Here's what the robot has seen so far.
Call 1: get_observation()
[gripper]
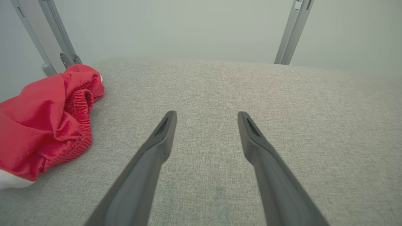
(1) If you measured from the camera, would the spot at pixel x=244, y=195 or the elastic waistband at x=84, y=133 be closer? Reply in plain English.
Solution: The spot at pixel x=244, y=195.
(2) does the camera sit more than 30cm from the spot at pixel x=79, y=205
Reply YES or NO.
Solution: NO
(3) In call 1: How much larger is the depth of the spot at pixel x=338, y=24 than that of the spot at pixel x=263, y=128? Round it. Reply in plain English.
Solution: 37cm behind.
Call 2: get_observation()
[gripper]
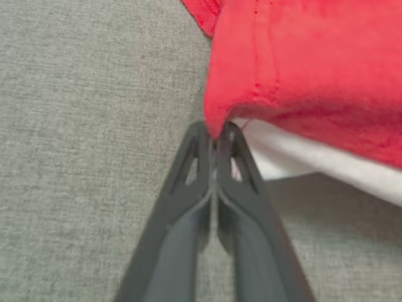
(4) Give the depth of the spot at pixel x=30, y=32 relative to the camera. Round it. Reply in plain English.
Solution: 17cm.
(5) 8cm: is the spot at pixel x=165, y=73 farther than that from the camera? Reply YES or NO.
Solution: YES
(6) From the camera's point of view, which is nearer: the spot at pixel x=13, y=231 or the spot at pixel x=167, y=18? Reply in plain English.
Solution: The spot at pixel x=13, y=231, by the look of it.
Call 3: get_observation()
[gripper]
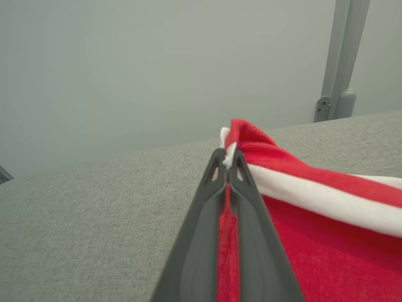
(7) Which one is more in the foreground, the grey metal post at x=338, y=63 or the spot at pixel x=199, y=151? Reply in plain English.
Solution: The spot at pixel x=199, y=151 is the nearer one.
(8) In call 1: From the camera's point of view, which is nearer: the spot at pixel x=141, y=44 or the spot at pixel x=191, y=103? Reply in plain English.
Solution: The spot at pixel x=191, y=103 is in front.
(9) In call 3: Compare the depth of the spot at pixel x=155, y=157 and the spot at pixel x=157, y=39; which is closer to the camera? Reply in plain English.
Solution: That's the spot at pixel x=155, y=157.
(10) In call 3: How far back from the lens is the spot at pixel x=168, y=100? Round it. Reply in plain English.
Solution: Roughly 50cm from the viewpoint.
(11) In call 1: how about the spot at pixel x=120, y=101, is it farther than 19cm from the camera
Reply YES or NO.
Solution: YES
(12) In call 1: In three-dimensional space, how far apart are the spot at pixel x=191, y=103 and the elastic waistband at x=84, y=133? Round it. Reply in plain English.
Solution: Somewhere around 15cm.
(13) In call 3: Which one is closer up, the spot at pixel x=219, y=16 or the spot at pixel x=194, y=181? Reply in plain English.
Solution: The nearer one is the spot at pixel x=194, y=181.
